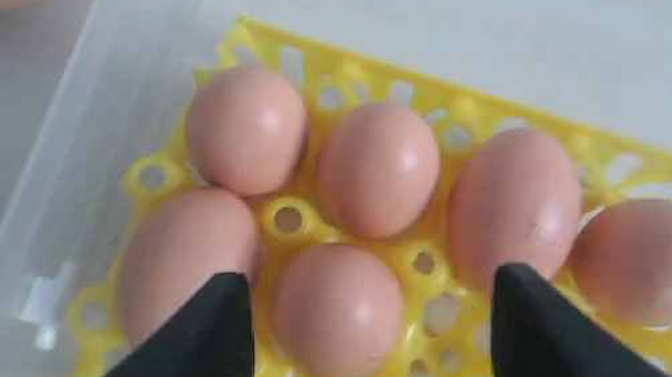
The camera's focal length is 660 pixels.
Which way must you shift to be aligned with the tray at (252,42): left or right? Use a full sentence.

Relative to the end effector, the tray at (252,42) falls on the left.

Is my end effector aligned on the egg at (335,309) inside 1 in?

No.

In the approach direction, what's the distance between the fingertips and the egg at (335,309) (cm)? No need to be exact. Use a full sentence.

The approach-axis offset between the TCP and the egg at (335,309) is 6 cm.

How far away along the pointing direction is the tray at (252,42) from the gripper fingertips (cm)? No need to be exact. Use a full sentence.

In the gripper's forward direction, the gap from the tips to the tray at (252,42) measures 16 cm.

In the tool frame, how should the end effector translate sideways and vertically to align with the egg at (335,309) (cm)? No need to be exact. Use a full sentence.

The alignment correction needed for the egg at (335,309) in the gripper frame is 1 cm left and 4 cm down.

